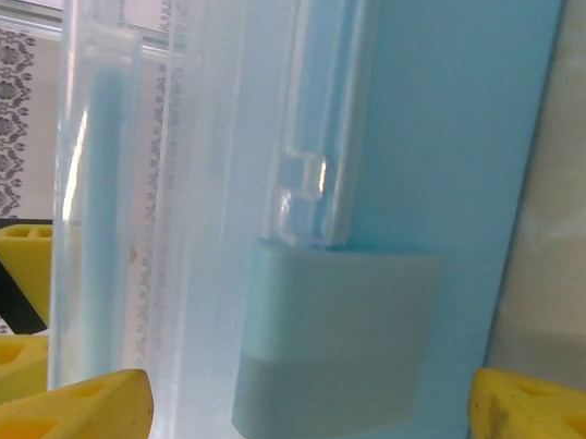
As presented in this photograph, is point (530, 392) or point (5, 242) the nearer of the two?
point (530, 392)

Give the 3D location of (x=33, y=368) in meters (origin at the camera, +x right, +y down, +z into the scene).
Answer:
(-0.084, 0.048, 0.140)

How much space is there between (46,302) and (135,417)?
0.568 ft

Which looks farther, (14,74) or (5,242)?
(14,74)

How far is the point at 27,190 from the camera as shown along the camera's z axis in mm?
720

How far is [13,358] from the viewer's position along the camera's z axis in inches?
5.71

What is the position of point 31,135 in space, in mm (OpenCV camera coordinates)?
(-436, -139, 726)

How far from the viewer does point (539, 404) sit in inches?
2.77

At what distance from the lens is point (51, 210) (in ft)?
2.397

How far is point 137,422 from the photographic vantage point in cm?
8.7

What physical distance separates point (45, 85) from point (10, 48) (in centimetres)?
7.4

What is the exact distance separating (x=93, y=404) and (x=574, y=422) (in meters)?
0.081

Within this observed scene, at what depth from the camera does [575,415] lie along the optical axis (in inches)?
2.65

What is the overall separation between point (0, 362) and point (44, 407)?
0.090 meters

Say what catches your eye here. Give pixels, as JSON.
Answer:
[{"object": "pale blue latch", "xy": [337, 345]}]

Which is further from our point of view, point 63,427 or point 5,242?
point 5,242

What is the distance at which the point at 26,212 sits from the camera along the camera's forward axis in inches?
28.26

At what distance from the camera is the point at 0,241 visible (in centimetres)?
21.2
